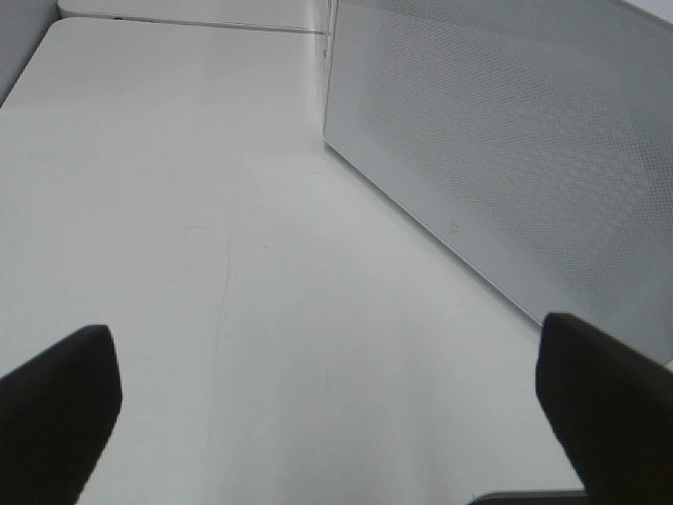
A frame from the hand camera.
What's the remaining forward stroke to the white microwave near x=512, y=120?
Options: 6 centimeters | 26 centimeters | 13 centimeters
26 centimeters
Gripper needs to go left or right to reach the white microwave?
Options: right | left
right
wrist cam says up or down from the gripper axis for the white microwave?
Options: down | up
up
